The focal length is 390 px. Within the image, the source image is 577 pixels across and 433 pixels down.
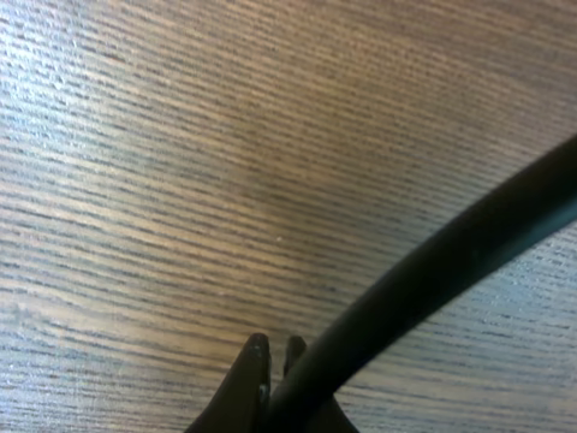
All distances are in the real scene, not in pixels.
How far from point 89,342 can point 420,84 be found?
110 millimetres

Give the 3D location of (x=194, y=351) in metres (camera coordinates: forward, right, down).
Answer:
(0.104, -0.026, 0.036)

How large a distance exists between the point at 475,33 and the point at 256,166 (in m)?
0.069

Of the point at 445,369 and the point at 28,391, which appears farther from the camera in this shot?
the point at 445,369

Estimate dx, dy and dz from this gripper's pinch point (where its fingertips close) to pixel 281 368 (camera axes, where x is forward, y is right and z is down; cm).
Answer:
(1.5, 0.1, 0.9)

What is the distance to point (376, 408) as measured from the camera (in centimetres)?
11.7

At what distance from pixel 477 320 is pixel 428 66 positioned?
0.076 metres

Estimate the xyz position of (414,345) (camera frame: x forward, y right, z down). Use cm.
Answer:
(11.6, 3.7, 3.9)

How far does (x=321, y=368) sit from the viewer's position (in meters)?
0.061

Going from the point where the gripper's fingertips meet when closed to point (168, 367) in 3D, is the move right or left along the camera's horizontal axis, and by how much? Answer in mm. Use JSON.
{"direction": "left", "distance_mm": 29}

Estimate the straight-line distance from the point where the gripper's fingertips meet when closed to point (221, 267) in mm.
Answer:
26

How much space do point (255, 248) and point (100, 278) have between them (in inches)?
1.57

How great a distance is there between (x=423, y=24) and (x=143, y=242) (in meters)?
0.092

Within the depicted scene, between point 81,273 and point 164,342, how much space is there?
0.028 meters

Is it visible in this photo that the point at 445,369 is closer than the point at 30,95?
No

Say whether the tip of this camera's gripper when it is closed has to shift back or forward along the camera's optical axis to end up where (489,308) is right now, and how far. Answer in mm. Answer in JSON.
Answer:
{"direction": "forward", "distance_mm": 24}

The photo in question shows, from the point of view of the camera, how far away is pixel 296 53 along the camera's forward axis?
0.098m

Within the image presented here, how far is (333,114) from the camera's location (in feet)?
0.333

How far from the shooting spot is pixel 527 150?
0.114 meters

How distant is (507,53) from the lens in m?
0.108

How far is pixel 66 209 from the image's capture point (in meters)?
0.093

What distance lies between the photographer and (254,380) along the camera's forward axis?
0.069 metres

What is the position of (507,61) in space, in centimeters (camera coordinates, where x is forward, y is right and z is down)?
(10.9, 6.1, -4.3)

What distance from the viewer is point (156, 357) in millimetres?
103

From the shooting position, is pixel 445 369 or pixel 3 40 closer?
pixel 3 40
